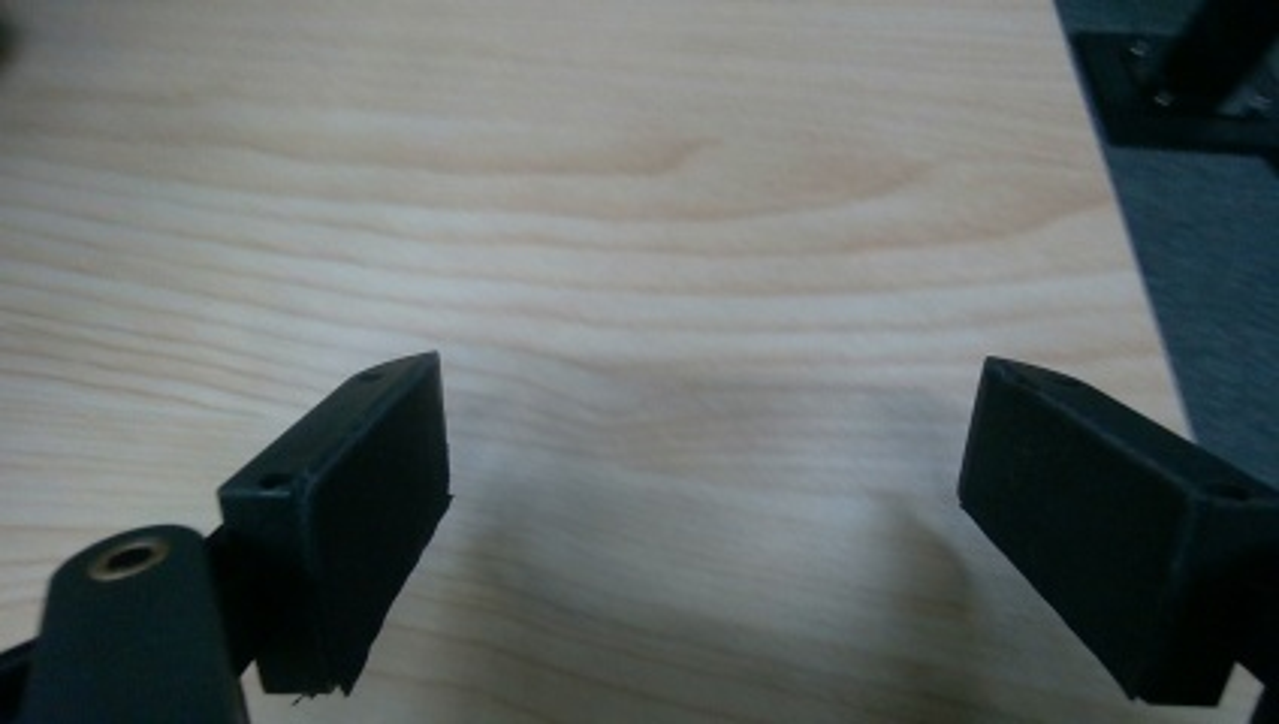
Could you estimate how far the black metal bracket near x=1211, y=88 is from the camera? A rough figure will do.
1028 millimeters

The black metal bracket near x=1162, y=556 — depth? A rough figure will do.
73 millimeters

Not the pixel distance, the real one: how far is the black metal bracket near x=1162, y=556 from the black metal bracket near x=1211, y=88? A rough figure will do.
1356 millimeters

